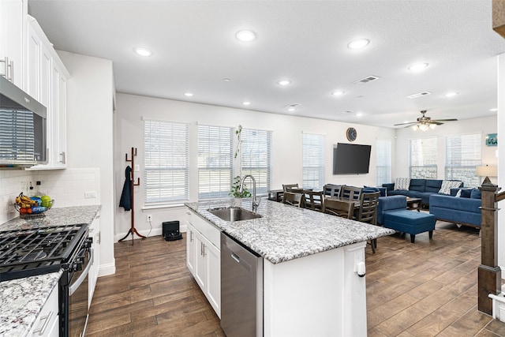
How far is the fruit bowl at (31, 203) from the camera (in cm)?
237.1
